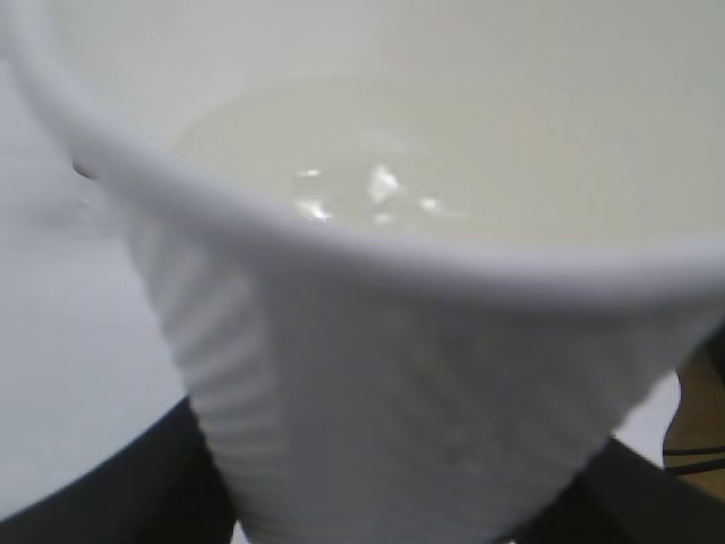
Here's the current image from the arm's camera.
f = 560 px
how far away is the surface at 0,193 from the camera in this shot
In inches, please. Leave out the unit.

14.4

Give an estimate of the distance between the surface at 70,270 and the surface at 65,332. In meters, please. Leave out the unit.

0.048

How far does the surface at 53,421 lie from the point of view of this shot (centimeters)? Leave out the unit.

24.6

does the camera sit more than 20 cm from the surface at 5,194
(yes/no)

Yes.

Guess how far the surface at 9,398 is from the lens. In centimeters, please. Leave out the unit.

25.4

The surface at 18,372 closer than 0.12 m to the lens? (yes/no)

No.

